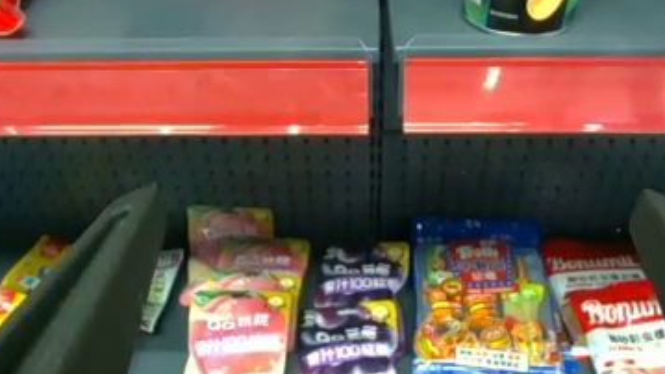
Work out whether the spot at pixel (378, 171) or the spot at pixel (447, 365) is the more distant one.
the spot at pixel (378, 171)

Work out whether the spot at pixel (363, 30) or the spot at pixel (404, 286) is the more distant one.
the spot at pixel (404, 286)

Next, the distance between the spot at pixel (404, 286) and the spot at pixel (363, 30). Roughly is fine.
425 mm

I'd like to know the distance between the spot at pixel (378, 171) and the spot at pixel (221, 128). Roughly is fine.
420 mm

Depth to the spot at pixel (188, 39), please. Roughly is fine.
346 mm

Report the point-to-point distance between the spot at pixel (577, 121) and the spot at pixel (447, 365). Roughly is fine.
357 mm

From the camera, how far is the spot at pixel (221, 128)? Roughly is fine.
338 mm

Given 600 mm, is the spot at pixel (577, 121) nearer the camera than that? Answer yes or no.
yes

